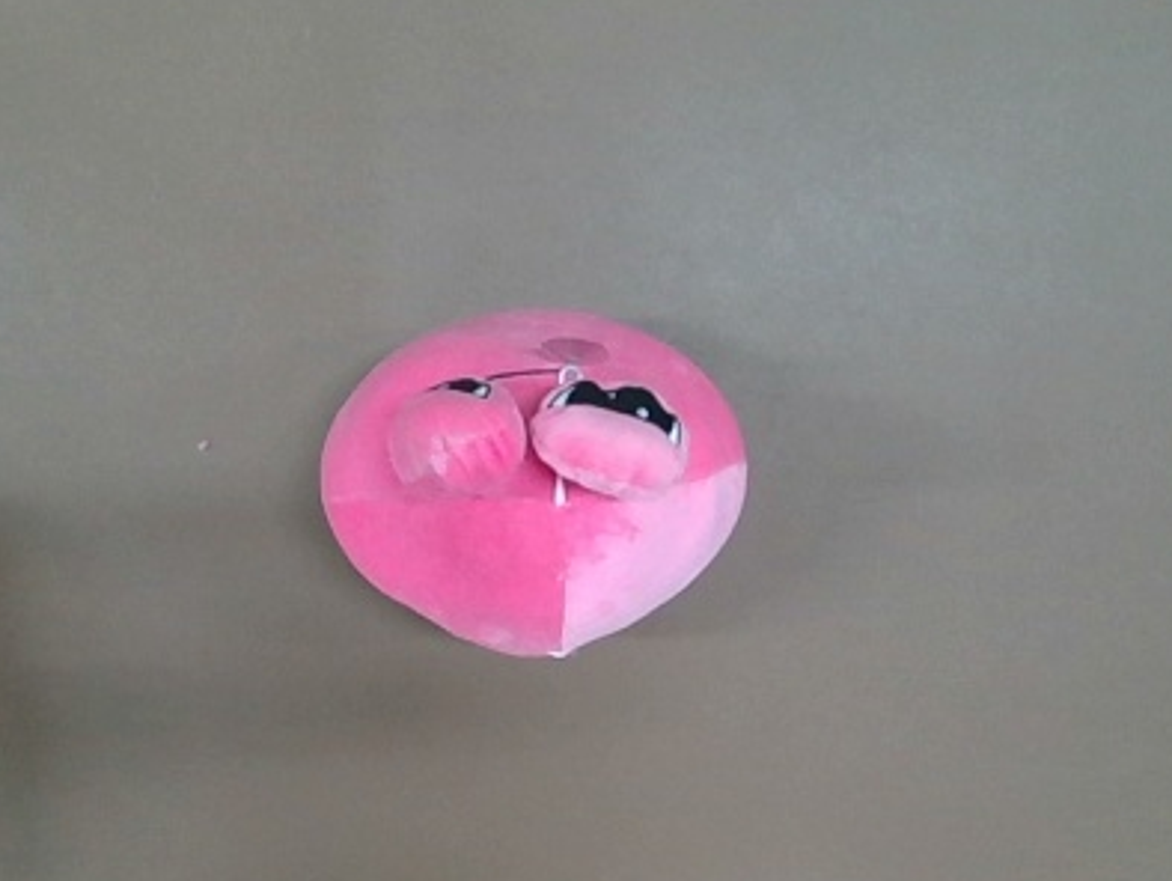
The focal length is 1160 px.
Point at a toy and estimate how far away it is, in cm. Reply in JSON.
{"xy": [533, 480], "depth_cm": 42.8}
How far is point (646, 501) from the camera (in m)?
0.424
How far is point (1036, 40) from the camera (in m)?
0.536
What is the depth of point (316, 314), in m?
0.577
